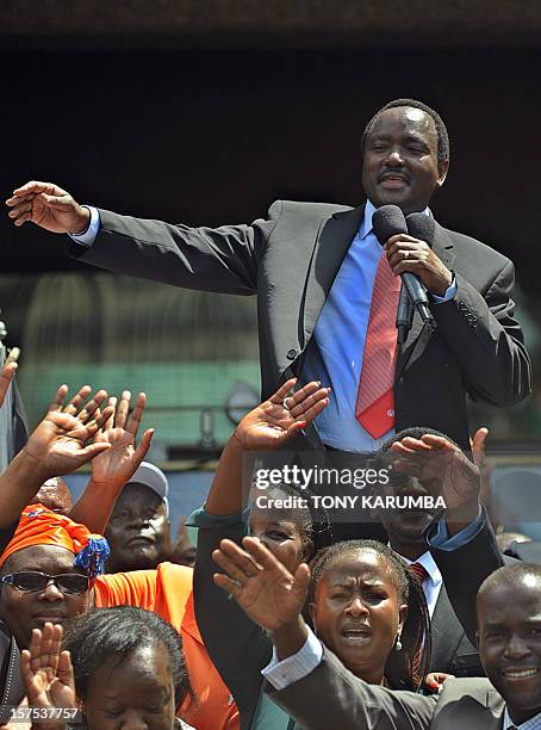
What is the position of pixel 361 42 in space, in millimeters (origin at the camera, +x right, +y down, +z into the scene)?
(357, -1261, 11739)

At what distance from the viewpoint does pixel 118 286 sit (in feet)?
38.1

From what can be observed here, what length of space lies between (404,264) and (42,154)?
16.7 ft

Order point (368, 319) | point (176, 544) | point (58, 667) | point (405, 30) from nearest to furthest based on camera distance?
point (58, 667)
point (368, 319)
point (176, 544)
point (405, 30)

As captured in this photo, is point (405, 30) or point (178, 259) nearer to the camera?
point (178, 259)

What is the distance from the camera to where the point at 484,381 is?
7.14 meters

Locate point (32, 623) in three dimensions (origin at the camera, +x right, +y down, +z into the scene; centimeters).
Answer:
(-58, 63, 731)

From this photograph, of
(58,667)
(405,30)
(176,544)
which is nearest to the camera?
(58,667)

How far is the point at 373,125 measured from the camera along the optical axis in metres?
7.55

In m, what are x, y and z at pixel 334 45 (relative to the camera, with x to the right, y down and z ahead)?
(0.25, -1.25, 11.79)

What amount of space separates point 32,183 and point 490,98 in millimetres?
4772

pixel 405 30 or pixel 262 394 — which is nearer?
pixel 262 394

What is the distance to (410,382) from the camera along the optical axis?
23.5ft

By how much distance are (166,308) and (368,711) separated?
5780 millimetres

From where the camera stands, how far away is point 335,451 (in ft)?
23.3

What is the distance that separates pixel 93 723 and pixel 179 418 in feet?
16.6

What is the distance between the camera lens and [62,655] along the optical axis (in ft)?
20.2

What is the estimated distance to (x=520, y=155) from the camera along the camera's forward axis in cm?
1168

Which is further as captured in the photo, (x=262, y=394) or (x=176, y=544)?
(x=176, y=544)

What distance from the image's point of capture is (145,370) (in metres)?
11.4

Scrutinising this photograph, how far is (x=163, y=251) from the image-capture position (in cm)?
734

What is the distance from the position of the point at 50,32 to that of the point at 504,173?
6.06 feet

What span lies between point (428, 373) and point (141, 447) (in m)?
0.80
